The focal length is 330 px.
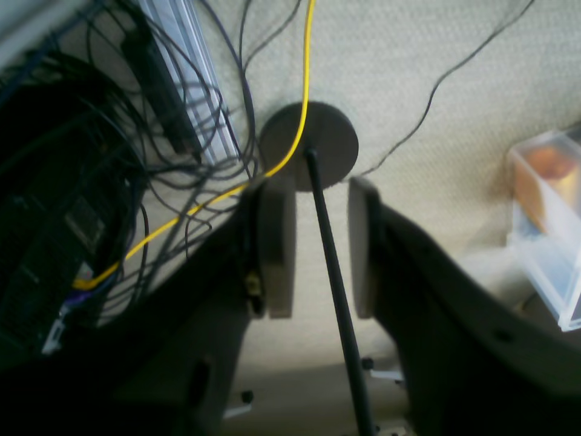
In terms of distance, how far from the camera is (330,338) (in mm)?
1452

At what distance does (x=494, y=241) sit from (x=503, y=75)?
59.6cm

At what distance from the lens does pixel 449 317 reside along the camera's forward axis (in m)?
0.060

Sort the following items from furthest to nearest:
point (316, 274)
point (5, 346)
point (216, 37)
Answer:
1. point (316, 274)
2. point (216, 37)
3. point (5, 346)

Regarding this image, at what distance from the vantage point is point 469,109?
67.6 centimetres

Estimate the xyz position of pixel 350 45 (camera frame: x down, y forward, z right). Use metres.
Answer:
(-0.301, 0.573, 0.106)

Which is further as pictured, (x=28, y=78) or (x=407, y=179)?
(x=407, y=179)

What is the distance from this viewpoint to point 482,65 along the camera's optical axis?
608 mm

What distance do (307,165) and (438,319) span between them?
2.113 ft

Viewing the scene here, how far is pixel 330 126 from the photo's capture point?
665 mm

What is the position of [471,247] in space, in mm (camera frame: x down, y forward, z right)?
(97, 1043, 599)

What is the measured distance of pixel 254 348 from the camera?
146.1cm

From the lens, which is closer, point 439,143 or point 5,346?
point 5,346

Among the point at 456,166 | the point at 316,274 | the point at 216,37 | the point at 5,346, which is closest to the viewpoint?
the point at 5,346

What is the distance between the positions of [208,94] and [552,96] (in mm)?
710

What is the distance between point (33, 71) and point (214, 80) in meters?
0.282

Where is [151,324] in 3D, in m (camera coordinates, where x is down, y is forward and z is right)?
(0.020, 0.064, -0.026)

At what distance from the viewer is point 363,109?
2.170ft

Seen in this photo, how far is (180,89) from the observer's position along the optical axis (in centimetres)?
57.0

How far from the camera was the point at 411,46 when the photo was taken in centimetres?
58.0

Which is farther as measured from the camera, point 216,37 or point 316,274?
point 316,274

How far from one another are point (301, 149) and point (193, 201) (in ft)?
0.891

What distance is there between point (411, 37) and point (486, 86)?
20.7 cm
